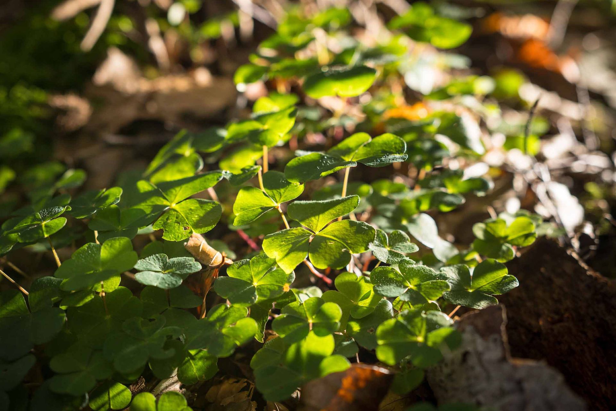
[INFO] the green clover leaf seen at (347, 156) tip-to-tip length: 3.8 cm
